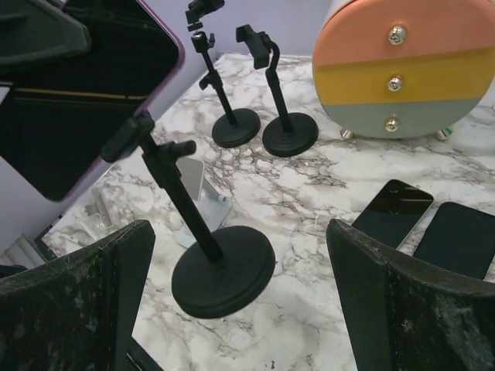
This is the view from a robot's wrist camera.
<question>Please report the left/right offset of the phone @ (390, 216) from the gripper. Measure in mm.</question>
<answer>210 mm to the right</answer>
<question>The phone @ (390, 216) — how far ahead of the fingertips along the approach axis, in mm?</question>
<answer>166 mm</answer>
